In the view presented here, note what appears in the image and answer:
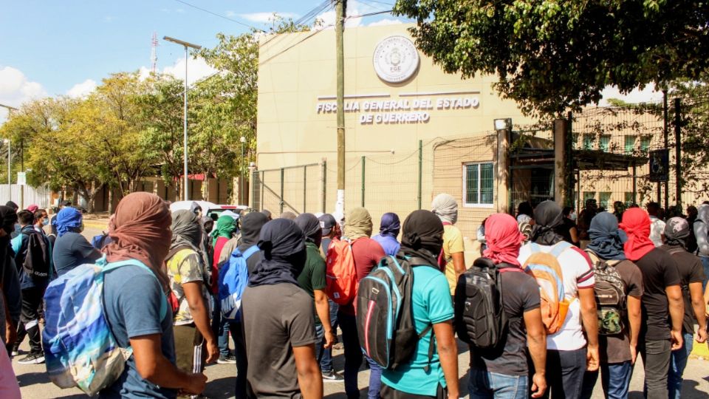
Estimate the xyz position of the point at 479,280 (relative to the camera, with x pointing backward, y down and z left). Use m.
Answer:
(-3.47, 0.51, -0.78)

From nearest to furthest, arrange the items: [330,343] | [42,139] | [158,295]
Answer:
[158,295] → [330,343] → [42,139]

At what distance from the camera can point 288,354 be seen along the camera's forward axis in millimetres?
3119

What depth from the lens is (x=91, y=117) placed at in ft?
110

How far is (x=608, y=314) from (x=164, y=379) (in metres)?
3.23

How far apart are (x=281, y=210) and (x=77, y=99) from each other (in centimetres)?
2990

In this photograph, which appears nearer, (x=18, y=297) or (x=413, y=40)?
(x=18, y=297)

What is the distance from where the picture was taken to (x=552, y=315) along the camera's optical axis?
3803 millimetres

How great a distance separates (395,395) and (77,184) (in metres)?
41.1

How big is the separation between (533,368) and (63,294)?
3.02 metres

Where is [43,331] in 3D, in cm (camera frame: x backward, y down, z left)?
(-255, 60, 143)

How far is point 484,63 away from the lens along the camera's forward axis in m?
9.91

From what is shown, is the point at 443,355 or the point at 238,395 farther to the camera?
the point at 238,395

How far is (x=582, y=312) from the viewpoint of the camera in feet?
12.9

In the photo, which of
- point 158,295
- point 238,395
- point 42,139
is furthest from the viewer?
point 42,139

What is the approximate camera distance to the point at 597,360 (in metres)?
4.04

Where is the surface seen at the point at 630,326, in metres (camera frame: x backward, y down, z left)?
(-4.38, 1.00, -2.17)

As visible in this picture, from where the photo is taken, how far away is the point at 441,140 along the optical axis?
18.8 metres

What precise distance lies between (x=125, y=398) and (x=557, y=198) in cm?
959

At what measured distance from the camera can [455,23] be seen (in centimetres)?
989

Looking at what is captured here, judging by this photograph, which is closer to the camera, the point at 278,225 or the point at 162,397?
the point at 162,397

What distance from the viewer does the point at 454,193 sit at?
16.5 metres

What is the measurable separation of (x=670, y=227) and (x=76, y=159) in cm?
3652
